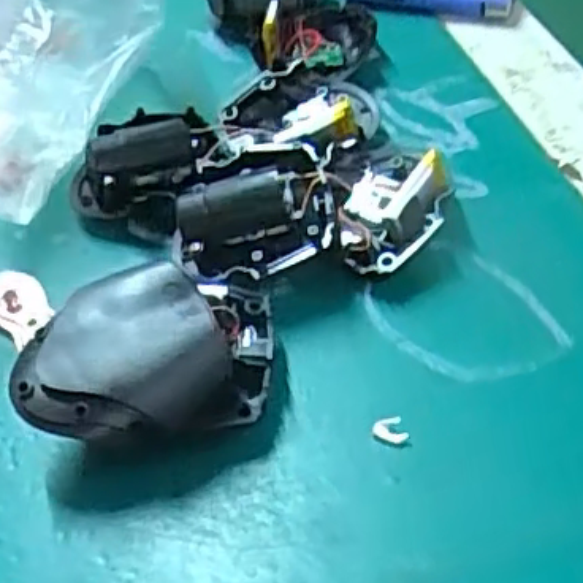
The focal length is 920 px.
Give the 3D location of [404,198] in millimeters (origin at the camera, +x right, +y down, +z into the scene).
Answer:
(38, -31, 308)

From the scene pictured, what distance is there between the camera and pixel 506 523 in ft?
0.821

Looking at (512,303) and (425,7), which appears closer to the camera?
(512,303)

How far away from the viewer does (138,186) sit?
0.343 m

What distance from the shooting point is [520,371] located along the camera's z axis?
0.930 ft

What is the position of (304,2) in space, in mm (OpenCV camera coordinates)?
(6, -131, 412)

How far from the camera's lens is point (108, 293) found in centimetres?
27.5

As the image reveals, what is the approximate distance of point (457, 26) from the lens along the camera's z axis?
42.0 centimetres

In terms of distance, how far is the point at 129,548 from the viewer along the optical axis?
261mm

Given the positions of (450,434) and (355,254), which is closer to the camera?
(450,434)

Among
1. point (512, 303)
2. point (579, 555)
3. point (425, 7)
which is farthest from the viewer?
point (425, 7)

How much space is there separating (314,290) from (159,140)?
9.0cm

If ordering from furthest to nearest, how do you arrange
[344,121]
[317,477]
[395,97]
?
1. [395,97]
2. [344,121]
3. [317,477]

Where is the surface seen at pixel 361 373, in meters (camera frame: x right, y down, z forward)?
(0.022, 0.026, 0.292)

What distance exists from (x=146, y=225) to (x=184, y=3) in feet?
0.465

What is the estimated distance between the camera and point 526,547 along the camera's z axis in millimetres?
245

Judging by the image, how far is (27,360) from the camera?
265mm

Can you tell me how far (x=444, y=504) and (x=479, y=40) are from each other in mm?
240

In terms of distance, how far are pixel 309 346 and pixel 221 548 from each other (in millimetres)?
74

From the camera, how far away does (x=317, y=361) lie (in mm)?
298

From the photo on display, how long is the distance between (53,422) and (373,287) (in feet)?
0.376

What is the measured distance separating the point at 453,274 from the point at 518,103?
0.335 ft

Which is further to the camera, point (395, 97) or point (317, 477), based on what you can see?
point (395, 97)
